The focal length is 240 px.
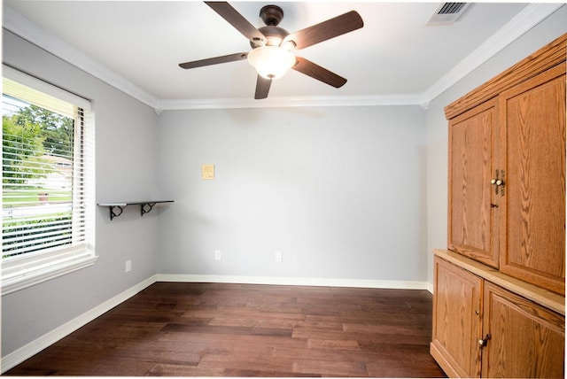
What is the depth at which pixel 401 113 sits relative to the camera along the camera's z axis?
298cm

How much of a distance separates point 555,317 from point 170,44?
9.22 ft

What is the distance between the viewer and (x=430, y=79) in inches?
99.7

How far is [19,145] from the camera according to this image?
175 centimetres

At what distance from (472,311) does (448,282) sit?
9.2 inches

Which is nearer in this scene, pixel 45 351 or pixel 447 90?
pixel 45 351

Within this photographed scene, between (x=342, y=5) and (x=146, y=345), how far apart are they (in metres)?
2.81

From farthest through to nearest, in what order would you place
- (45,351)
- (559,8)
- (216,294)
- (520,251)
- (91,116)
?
(216,294) → (91,116) → (45,351) → (559,8) → (520,251)

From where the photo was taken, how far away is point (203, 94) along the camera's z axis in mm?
2947

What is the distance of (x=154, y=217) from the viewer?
3143mm

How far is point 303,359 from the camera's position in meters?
1.75

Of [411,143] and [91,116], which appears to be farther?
[411,143]

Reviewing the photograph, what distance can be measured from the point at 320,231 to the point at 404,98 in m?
1.92

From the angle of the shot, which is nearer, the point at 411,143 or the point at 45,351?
the point at 45,351

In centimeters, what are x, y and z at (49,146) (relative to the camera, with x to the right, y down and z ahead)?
(-191, -35, 197)

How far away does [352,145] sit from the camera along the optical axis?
303cm

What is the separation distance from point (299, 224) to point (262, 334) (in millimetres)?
1350

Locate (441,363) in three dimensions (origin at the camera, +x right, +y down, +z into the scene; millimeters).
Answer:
(1074, 1182, 1640)

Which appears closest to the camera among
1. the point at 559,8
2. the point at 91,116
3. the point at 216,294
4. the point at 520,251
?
the point at 520,251

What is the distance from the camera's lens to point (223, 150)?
315cm

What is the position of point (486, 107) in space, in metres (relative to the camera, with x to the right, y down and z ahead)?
(1.15, -0.46, 1.37)

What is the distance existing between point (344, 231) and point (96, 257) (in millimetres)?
2622

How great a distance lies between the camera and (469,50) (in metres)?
2.02
